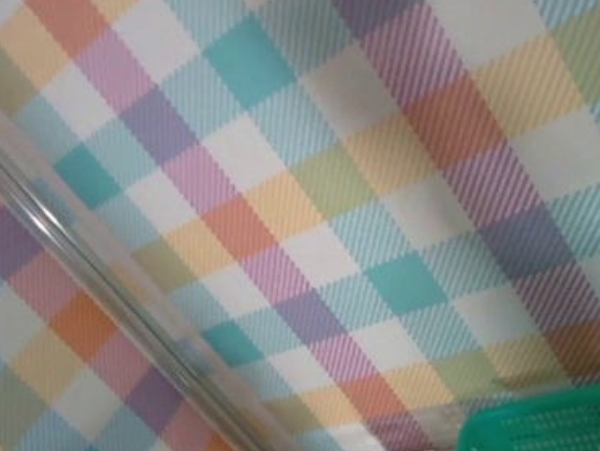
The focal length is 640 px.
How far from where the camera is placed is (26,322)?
0.95 meters

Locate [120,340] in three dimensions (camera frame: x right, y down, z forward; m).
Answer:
(-0.298, 0.192, 1.066)

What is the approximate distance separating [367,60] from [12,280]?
0.62 meters

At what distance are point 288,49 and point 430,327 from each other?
420mm

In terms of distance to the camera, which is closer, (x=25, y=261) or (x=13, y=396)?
(x=13, y=396)

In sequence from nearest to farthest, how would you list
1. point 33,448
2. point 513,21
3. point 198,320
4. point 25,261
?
point 513,21
point 33,448
point 25,261
point 198,320

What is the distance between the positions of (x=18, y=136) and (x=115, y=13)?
0.29 metres

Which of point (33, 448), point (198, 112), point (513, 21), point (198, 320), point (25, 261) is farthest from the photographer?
point (198, 320)

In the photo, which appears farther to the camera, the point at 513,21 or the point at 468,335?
the point at 468,335

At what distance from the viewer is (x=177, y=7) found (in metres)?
0.75

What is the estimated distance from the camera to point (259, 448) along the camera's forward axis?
3.844ft

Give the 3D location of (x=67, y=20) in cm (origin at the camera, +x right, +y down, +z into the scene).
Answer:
(-29.0, -25.6, 81.6)

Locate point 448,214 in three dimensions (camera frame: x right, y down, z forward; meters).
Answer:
(0.181, -0.013, 0.763)

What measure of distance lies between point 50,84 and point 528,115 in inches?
24.63

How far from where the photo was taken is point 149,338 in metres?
1.08

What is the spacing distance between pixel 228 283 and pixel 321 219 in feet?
0.71

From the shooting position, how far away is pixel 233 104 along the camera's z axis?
793mm

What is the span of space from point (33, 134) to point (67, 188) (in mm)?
92

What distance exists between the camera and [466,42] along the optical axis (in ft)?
2.11

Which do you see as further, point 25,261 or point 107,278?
point 107,278

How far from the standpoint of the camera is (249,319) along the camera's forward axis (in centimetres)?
100.5

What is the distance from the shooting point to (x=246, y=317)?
39.65 inches

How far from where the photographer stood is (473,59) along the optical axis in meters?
0.65
